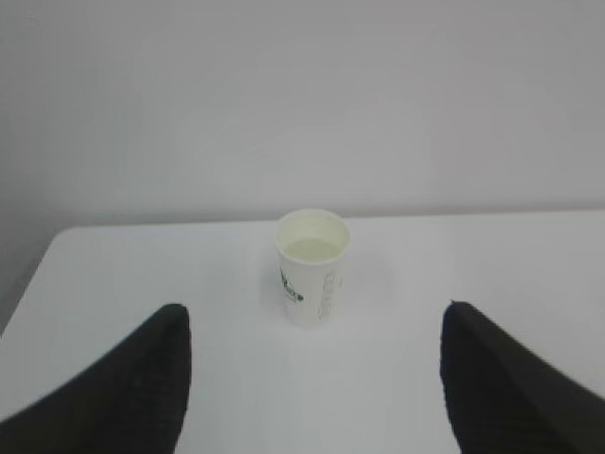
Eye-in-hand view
what depth is the spot at pixel (151, 195) at
(Unit: cm) Format: JSON
=> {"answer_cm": 72.6}
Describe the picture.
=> A white paper cup stands on a white table against a plain pale wall, with two dark gripper fingers at the bottom of the view.
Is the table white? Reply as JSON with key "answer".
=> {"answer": "yes"}
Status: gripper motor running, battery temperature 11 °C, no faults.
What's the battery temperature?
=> The battery temperature is 11 °C.
Find the distance between the cup near (312, 269) and the camera. (Unit: cm) Format: JSON
=> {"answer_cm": 50.7}
